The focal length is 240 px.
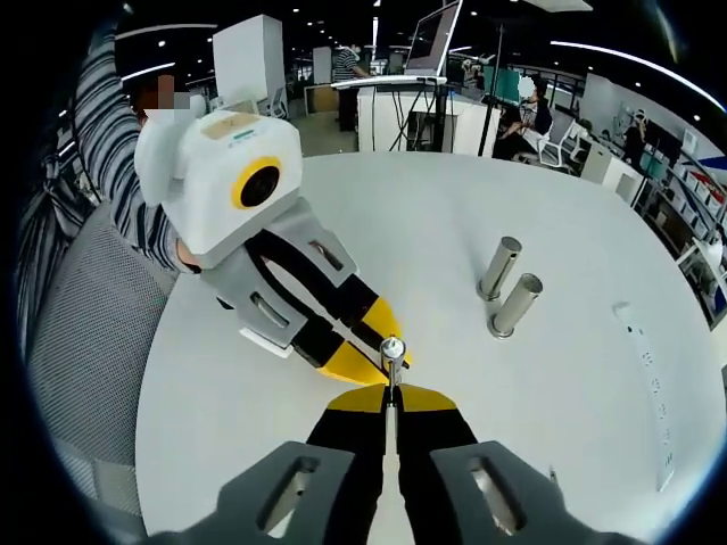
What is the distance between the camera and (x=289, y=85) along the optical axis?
3.659m

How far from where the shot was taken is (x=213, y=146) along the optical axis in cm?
7.0

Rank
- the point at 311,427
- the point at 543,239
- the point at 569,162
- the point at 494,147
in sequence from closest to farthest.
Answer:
the point at 311,427, the point at 543,239, the point at 494,147, the point at 569,162

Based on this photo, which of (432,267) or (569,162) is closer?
(432,267)

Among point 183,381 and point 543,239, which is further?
point 543,239

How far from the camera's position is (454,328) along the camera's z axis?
193 millimetres

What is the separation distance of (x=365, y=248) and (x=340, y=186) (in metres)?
0.158

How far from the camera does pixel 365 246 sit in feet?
0.878

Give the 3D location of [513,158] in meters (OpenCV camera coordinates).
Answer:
(1.400, -1.099, 1.777)

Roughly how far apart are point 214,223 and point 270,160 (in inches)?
1.39

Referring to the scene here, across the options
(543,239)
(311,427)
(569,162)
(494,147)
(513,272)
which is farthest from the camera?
(569,162)

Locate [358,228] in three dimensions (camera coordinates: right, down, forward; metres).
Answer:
(-0.006, -0.054, 0.290)

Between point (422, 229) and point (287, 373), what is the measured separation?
8.63 inches

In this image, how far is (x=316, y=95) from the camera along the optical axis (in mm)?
3851

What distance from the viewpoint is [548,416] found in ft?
0.413

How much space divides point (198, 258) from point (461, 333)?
197 mm

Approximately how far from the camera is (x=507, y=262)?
17.6 cm

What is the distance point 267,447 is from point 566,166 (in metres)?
3.971

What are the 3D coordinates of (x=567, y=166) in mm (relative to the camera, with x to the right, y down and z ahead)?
(2849, -1551, 2251)

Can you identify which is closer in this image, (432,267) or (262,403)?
(262,403)

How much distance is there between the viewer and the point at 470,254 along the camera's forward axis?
25.4cm

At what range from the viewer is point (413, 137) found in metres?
2.075

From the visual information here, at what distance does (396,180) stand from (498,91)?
5.084ft
